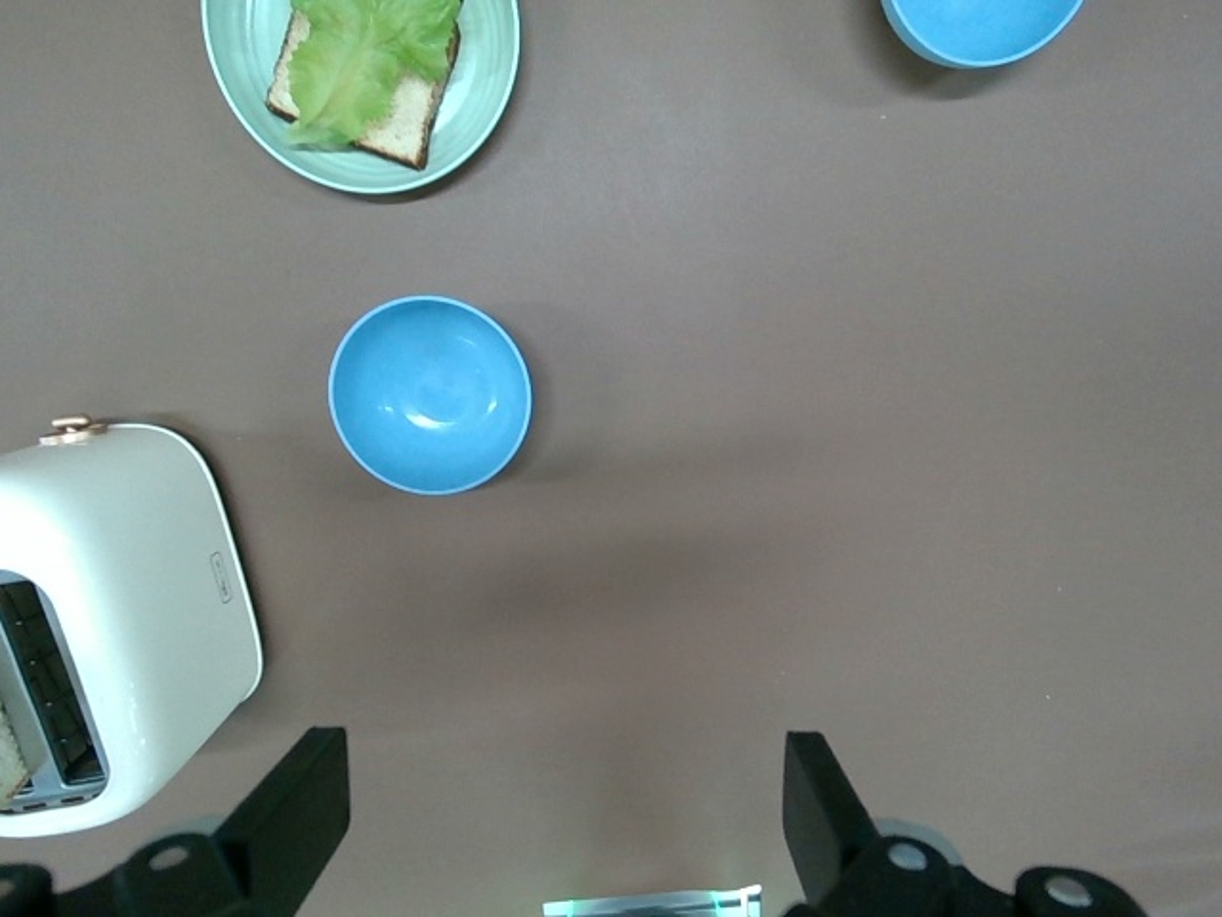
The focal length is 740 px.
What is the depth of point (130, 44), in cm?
48.7
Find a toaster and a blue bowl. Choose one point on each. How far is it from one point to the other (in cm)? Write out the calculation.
Toaster: pixel (128, 648), depth ≈ 42.2 cm
Blue bowl: pixel (430, 381), depth ≈ 53.8 cm
Gap in the image plane ≈ 22.1 cm
Depth gap = 53.8 - 42.2 = 11.6 cm
Total distance = √(gap in the image plane² + depth gap²) = √(22.1² + 11.6²) = 25.0 cm
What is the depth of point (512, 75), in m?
0.478
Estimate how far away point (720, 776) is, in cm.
63.1
